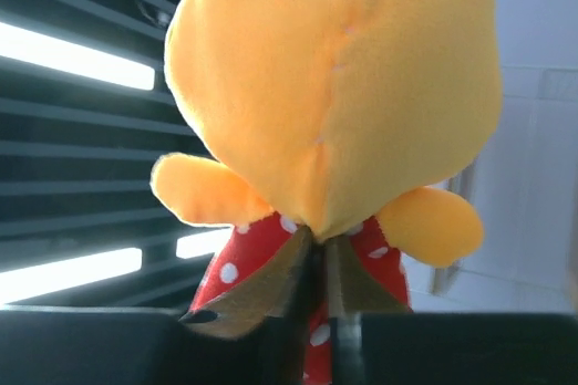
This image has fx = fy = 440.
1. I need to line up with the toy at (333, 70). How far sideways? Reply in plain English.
0.5 centimetres to the right to line up with the toy.
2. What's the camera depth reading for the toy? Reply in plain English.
11.3 centimetres from the camera.
